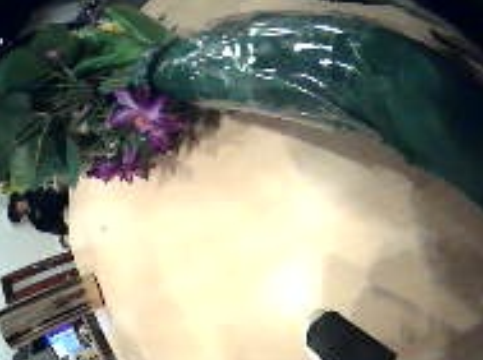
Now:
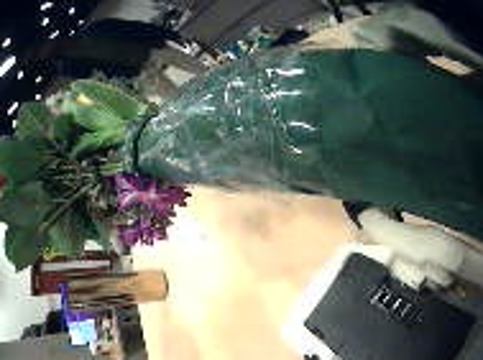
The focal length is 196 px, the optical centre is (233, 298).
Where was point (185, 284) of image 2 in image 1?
[109, 293]
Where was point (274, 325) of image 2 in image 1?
[190, 349]
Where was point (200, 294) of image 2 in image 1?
[122, 305]
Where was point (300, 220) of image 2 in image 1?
[171, 191]
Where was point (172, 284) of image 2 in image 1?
[102, 292]
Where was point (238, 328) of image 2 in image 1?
[161, 346]
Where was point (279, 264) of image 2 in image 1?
[168, 266]
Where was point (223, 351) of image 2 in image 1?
out of view
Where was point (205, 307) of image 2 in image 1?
[130, 319]
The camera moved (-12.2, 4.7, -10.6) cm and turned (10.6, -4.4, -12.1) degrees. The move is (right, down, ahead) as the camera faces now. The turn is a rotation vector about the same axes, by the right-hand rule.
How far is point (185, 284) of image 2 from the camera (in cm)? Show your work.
Match in image 1: (109, 293)
Lens distortion: too large to triangulate
Estimated depth ~ 53.8 cm
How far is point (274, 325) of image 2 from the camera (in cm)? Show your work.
Match in image 1: (190, 349)
Lens distortion: small
Corrected for the turn = (190, 349) rotated by (-10.6, 4.4, 12.1) degrees = (189, 379)
Parallax in x = 189 - 274 = -85 px
Pixels from centre = 189 - 233 = -44 px
Depth = (focal length * move right - pixels from centre * move ahead) / parallax = (196 * (-12.2) - (-44) * (-10.6)) / (-85) = (-2391.2 - 466.4) / (-85) = -2857.6 / (-85) = 33.6 cm
